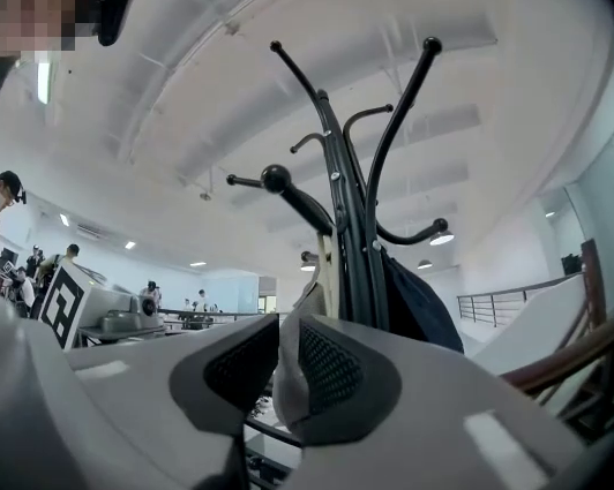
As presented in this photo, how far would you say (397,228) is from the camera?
4639 mm

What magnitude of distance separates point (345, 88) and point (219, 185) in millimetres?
2860

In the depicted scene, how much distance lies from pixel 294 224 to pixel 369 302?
4.653 m

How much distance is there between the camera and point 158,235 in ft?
9.422

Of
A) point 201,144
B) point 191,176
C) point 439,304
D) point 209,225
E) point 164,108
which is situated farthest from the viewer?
point 209,225

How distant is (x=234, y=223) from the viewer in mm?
4314

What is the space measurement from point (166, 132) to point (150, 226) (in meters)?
1.928

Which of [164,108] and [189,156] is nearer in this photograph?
[164,108]

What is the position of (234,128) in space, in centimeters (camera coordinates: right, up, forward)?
(-105.3, 173.3, 214.2)

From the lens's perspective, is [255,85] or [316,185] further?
[316,185]

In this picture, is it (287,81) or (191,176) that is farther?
(191,176)

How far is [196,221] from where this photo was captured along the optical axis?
3504 mm

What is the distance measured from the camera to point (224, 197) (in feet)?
11.748

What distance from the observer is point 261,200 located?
3.866 metres

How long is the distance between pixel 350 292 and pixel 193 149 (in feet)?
10.864

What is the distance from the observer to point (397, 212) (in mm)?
4119

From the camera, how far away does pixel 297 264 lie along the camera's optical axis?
19.138ft

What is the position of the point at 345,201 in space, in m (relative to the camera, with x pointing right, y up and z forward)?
(0.048, 0.054, 0.211)

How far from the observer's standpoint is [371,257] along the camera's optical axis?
0.185 metres

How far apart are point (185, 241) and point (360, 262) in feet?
13.646

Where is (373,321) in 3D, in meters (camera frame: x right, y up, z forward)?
(0.067, -0.077, 0.167)

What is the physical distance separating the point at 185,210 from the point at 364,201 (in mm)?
4168

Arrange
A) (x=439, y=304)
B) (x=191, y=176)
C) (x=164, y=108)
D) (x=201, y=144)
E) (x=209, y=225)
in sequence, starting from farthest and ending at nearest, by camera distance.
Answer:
(x=209, y=225) → (x=191, y=176) → (x=201, y=144) → (x=164, y=108) → (x=439, y=304)
